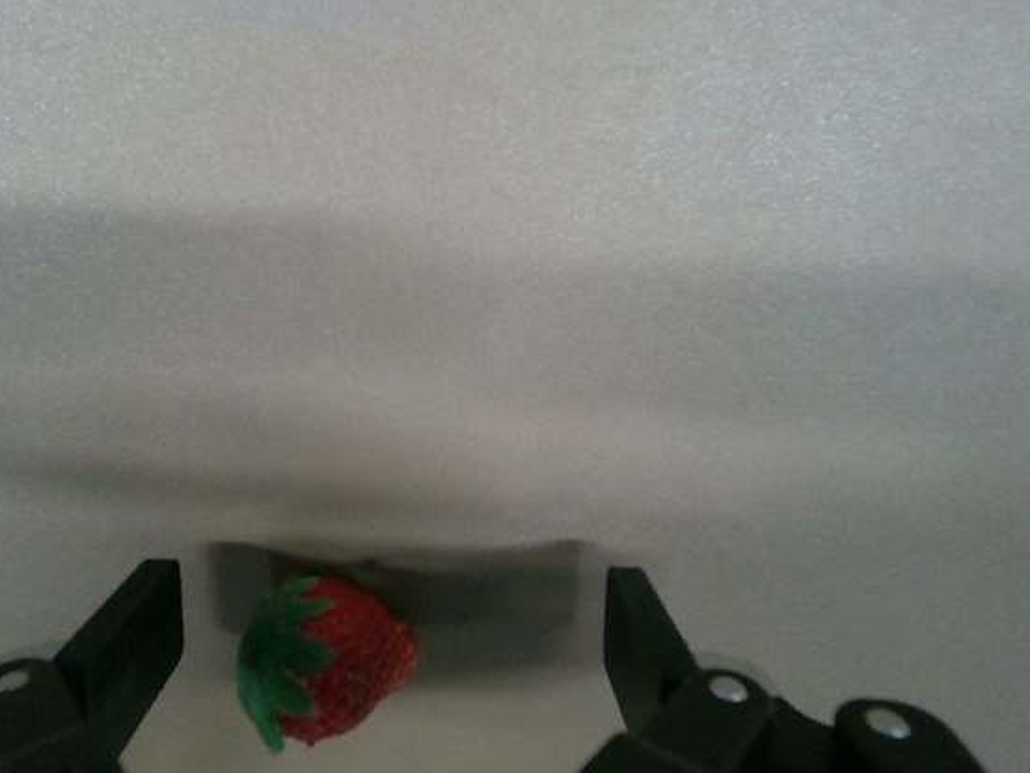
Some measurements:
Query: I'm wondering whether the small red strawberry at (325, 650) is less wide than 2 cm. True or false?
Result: false
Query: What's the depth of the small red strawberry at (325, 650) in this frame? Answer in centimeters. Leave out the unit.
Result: 13.7
